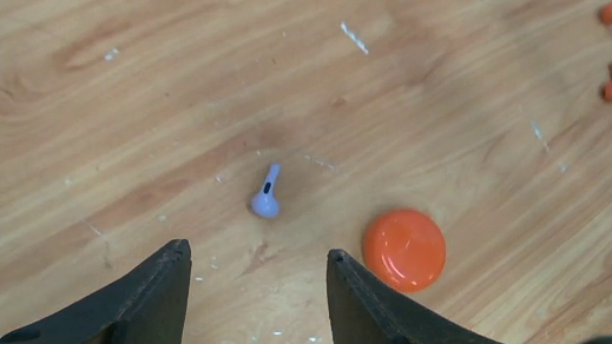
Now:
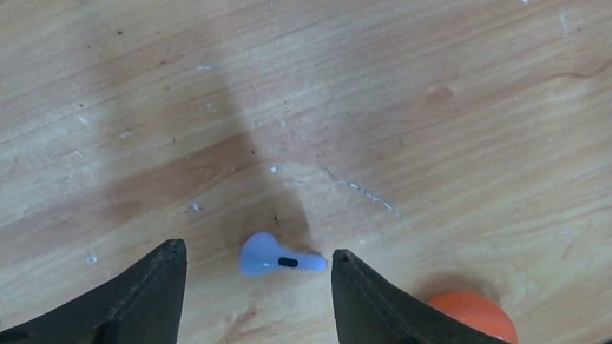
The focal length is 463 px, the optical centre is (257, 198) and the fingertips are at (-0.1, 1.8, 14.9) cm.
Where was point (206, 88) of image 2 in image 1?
[214, 115]
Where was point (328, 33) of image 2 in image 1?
[270, 81]
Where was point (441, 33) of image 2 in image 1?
[329, 73]
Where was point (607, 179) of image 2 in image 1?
[461, 135]
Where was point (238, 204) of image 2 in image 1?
[243, 174]
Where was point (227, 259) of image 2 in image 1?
[244, 209]
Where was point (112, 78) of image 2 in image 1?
[165, 116]
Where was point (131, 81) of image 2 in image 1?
[175, 116]
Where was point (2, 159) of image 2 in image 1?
[111, 164]
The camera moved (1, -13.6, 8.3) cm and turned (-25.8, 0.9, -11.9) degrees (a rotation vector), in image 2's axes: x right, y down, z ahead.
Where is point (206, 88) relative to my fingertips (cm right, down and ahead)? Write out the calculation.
Same point in image 1: (214, 115)
Lens distortion: small
Without the rotation = (214, 115) rotated by (25.8, -0.9, 11.9) degrees = (244, -147)
Parallax in y = -147 - 88 = -235 px
Pixels from centre = -147 - 198 = -345 px
Depth = (focal length × move down - pixels from centre × move ahead) / parallax = (463 × (-13.6) - (-345) × 8.3) / (-235) = (-6296.8 - (-2863.5)) / (-235) = -3433.3 / (-235) = 14.6 cm
Right of the camera = (x - centre x) × depth / focal length = (206 - 257) × 14.6 / 463 = -1.6 cm
Down from the camera = (y - centre y) × depth / focal length = (88 - 198) × 14.6 / 463 = -3.5 cm
From the fingertips = (right, down, depth) - fingertips = (-1.6, -3.5, 14.6) - (-0.1, 1.8, 14.9) = (-1.5, -5.3, -0.3) cm
Would the fingertips close on that exact spot? no
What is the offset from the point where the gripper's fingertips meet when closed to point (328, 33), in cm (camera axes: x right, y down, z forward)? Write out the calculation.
Same point in image 1: (270, 81)
Lens distortion: small
Without the rotation = (270, 81) rotated by (25.8, -0.9, 11.9) degrees = (321, -182)
Parallax in y = -182 - 33 = -215 px
Pixels from centre = -182 - 198 = -380 px
Depth = (focal length × move down - pixels from centre × move ahead) / parallax = (463 × (-13.6) - (-380) × 8.3) / (-215) = (-6296.8 - (-3154)) / (-215) = -3142.8 / (-215) = 14.6 cm
Right of the camera = (x - centre x) × depth / focal length = (328 - 257) × 14.6 / 463 = 2.2 cm
Down from the camera = (y - centre y) × depth / focal length = (33 - 198) × 14.6 / 463 = -5.2 cm
From the fingertips = (right, down, depth) - fingertips = (2.2, -5.2, 14.6) - (-0.1, 1.8, 14.9) = (2.3, -7.0, -0.3) cm
Would the fingertips close on that exact spot? no
